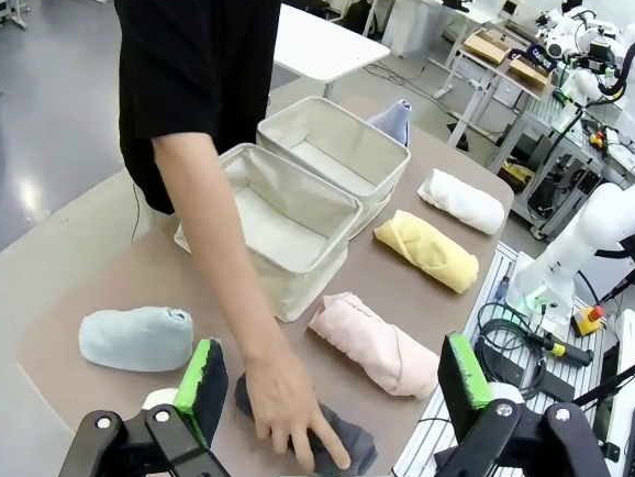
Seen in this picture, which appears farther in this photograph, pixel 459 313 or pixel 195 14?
pixel 459 313

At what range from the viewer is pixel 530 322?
97.2cm

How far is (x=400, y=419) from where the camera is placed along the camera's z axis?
23.56 inches

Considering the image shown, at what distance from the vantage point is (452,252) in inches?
30.26

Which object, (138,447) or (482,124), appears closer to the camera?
(138,447)

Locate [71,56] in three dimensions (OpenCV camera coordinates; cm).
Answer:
(-206.7, -152.4, 264.3)

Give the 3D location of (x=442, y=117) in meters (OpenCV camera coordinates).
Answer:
(1.114, -1.089, 3.333)

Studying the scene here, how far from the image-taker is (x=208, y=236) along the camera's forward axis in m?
0.474

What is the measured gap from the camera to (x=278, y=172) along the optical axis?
75.8 centimetres

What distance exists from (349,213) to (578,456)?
65.9 centimetres

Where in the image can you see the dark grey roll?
[352,450]

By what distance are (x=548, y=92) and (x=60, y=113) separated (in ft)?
10.190

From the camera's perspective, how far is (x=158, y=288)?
2.128 feet

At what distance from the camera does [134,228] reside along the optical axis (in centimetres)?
176.3

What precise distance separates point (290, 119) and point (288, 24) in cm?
94.4

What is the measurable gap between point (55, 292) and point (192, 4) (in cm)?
149.9

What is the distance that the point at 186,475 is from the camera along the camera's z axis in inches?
3.10
